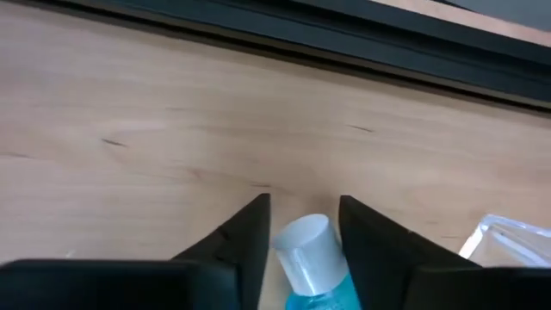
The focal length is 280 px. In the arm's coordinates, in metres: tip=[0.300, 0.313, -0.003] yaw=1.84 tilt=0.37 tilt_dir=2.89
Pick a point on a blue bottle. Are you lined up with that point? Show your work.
Blue bottle: at (306, 245)
Where the gripper would land: (303, 206)
Gap right in the picture ≈ -0.003 m
Gap up in the picture ≈ -0.011 m
Picture right, in the arm's axes = (cos(yaw), sin(yaw)) = (cos(1.84), sin(1.84)) = (-0.266, 0.964)
Picture up, in the arm's axes = (-sin(yaw), cos(yaw)) = (-0.964, -0.266)
Move = gap right × picture right + gap up × picture up = -0.003 × (-0.266, 0.964) + (-0.011) × (-0.964, -0.266) = (0.011, 0.000) m
New position = tip + move = (0.300, 0.313) + (0.011, 0.000) = (0.311, 0.313) m
Distance to move = √(0.011² + 0.000²) = 0.011 m
Lined up (within 0.02 m)? 0.011 < 0.02, so yes
